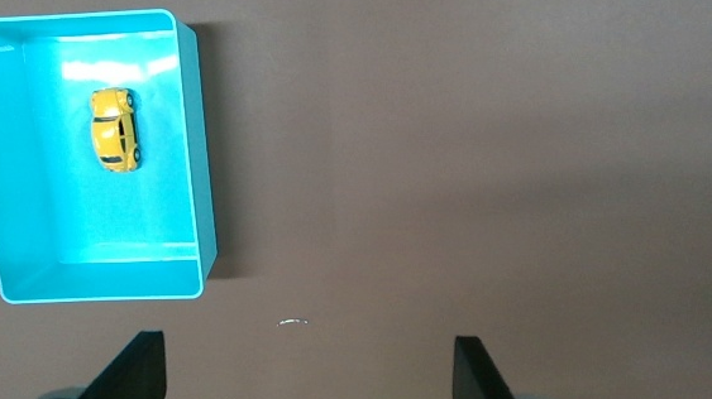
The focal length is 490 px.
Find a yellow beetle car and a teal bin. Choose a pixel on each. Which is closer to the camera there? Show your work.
Yellow beetle car: at (114, 135), depth ≈ 59.3 cm
Teal bin: at (80, 230), depth ≈ 65.7 cm
Compare the depths: 59.3 < 65.7
Answer: yellow beetle car
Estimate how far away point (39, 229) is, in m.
0.632
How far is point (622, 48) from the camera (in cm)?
60.3
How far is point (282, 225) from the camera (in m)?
0.652
